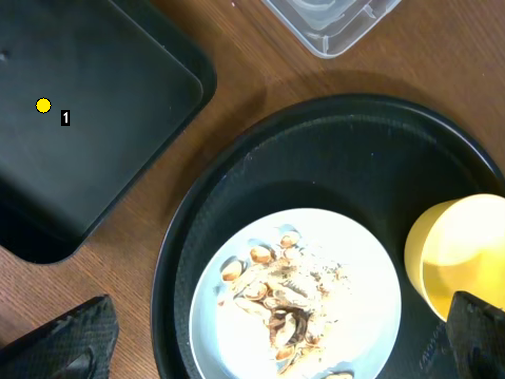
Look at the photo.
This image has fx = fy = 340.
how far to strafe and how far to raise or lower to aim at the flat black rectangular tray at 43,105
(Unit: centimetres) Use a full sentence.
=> Before approaching the flat black rectangular tray at 43,105, the arm must first move 18.2 centimetres left and 1.7 centimetres up.
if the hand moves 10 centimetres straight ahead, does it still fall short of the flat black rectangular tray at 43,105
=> yes
